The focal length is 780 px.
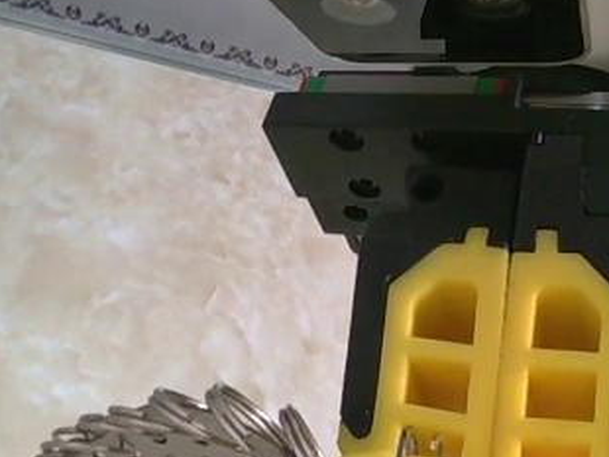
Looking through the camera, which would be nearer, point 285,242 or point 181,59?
point 285,242

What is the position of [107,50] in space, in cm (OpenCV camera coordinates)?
(-15.6, -14.3, 63.4)

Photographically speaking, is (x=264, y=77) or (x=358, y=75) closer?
(x=358, y=75)

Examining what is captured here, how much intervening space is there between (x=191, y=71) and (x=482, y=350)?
21.79 inches

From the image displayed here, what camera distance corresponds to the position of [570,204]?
0.12 meters

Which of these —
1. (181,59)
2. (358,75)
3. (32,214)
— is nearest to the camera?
(358,75)

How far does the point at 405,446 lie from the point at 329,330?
38.3cm

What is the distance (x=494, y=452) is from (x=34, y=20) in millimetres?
641

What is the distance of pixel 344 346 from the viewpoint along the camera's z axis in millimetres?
497

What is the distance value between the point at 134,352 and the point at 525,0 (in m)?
0.39

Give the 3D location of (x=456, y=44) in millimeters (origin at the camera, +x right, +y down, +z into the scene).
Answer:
(24, -29, 121)

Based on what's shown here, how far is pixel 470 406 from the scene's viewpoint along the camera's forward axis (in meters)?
0.12

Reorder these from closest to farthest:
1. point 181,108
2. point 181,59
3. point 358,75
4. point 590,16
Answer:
point 590,16 < point 358,75 < point 181,108 < point 181,59

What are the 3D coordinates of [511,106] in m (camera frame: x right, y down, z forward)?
(0.037, -0.022, 0.135)

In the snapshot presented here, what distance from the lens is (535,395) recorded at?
0.12 m

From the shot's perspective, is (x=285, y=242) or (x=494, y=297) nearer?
(x=494, y=297)

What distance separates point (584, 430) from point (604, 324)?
0.02 metres

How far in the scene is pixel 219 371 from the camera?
18.15 inches

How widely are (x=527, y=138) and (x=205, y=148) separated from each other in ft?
1.54

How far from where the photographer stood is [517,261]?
4.86 inches

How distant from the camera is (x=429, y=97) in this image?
5.59 inches

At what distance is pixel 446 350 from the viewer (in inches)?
4.88

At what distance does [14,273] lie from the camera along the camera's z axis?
18.46 inches
